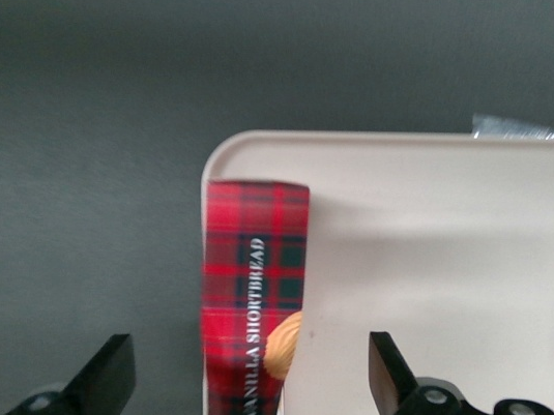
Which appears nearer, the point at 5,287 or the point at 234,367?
the point at 234,367

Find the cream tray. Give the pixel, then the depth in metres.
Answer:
(441, 263), 0.270 metres

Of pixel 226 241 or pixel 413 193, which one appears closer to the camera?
pixel 226 241

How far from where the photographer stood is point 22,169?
0.819ft

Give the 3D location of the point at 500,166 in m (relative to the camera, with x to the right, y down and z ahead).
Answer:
(0.153, -0.028, 0.274)

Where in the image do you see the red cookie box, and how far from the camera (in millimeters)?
[255,295], 153 millimeters

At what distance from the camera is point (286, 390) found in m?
0.261

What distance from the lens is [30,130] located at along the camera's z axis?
9.84 inches

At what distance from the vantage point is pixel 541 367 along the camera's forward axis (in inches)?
10.91

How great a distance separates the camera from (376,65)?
0.267 metres

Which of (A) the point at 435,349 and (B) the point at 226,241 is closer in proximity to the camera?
(B) the point at 226,241

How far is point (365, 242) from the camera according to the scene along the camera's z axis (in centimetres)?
26.5

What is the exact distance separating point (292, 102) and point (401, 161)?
82 mm

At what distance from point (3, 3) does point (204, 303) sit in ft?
0.775

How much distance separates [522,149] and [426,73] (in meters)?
0.085

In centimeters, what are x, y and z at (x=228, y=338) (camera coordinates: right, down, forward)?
(-1.8, 5.0, 15.2)

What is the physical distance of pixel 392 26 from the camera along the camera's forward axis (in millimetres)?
268

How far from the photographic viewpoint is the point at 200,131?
25.8 cm

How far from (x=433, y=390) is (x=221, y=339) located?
0.258 feet
